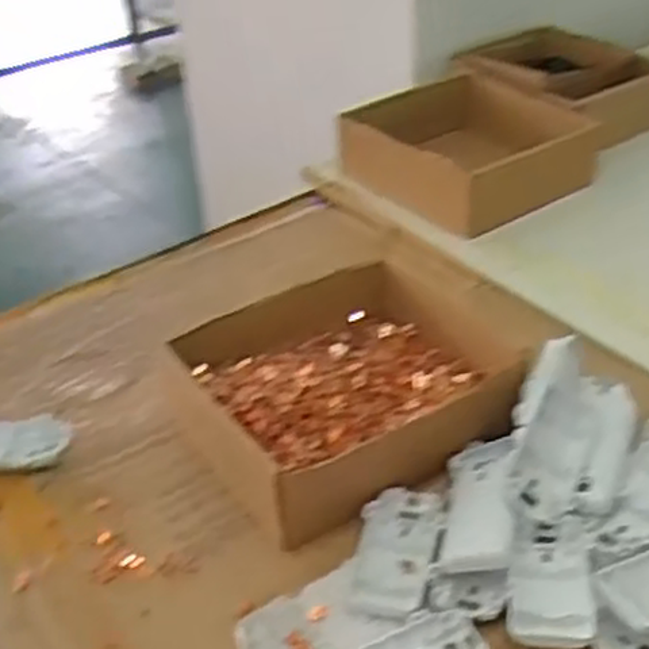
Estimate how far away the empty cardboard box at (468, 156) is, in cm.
102.1
